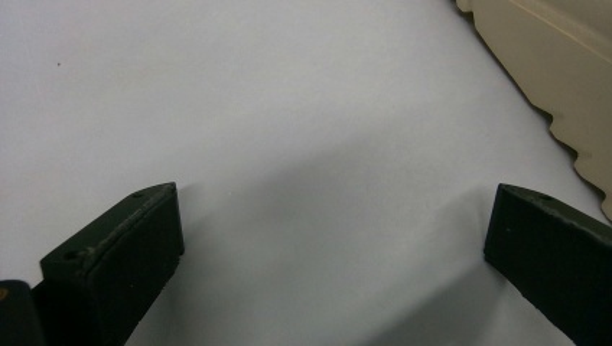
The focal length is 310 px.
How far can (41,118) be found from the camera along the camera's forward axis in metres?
0.127

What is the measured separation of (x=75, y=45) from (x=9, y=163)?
0.061m

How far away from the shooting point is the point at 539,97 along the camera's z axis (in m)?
0.127

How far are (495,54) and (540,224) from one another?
97 mm

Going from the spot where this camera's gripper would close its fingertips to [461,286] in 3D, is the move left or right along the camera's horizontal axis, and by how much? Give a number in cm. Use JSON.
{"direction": "right", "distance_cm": 4.0}

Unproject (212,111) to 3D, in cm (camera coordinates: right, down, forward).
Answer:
(-3.8, -2.5, 12.7)

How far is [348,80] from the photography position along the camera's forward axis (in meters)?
0.133

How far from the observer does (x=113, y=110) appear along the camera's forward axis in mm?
128

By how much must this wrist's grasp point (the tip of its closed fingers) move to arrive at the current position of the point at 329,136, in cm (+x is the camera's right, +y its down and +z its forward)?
(0.0, -2.2, 0.9)

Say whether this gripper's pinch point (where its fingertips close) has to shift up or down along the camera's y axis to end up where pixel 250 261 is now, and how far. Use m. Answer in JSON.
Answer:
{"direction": "down", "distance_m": 0.022}

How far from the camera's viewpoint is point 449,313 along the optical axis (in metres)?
0.096

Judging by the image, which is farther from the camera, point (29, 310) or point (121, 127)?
point (121, 127)

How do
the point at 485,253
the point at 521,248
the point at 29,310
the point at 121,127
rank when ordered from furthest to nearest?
the point at 121,127, the point at 485,253, the point at 521,248, the point at 29,310

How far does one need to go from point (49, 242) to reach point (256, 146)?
7.8 centimetres

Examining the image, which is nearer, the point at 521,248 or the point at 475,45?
the point at 521,248

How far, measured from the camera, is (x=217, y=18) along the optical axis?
0.489 ft

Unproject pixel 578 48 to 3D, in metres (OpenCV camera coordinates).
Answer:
(0.120, -0.055, 0.138)

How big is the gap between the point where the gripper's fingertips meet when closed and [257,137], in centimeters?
3.7

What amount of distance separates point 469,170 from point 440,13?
8.3 centimetres

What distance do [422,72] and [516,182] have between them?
0.058 m

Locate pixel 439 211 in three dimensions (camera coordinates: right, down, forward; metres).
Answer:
(0.047, 0.013, 0.109)

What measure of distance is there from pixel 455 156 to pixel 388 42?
61 millimetres

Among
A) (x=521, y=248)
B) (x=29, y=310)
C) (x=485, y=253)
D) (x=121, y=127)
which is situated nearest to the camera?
(x=29, y=310)

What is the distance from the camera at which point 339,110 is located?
0.127 m

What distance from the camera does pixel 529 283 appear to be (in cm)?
7.5

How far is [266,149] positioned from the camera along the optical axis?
0.394ft

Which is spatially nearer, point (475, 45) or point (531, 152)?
point (531, 152)
